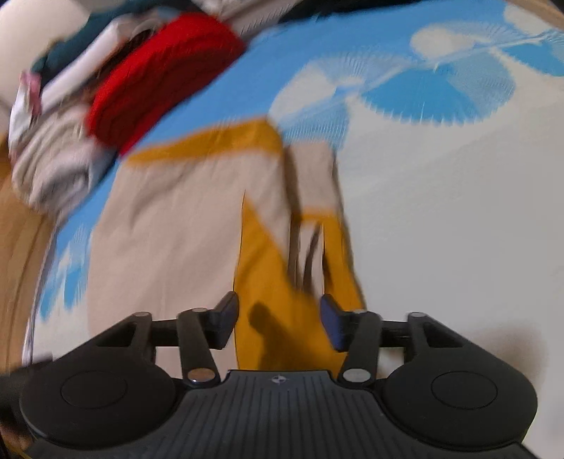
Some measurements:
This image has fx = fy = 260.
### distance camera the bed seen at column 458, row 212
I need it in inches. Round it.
Somewhere near 8 inches.

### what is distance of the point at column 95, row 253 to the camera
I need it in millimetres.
I'd say 301 millimetres.

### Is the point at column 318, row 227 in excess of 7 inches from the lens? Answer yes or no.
yes

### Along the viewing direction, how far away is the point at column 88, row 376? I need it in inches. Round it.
Its depth is about 2 inches.

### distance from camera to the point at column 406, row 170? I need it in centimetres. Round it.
It's about 25 centimetres away.

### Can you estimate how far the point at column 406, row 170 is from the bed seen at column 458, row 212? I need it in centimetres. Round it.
Estimated: 7 centimetres.

